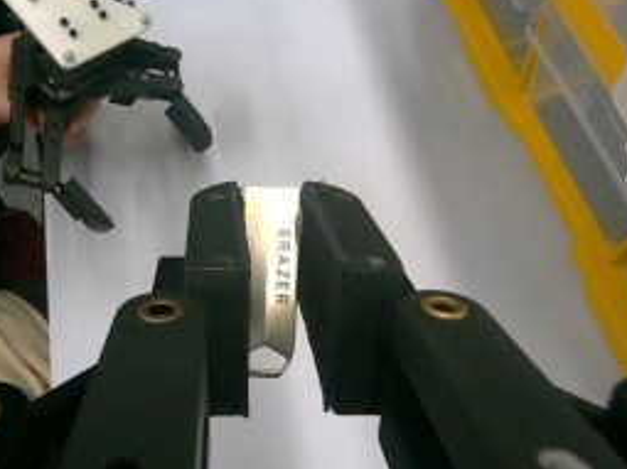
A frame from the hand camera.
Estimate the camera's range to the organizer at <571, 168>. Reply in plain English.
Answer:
The camera is 331 millimetres from the organizer at <571, 168>.
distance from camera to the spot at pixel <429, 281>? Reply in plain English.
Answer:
353 millimetres from the camera.
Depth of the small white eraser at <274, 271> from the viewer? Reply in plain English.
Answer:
103 millimetres.
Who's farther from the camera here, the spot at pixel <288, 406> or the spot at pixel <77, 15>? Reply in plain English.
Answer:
My answer is the spot at pixel <288, 406>.
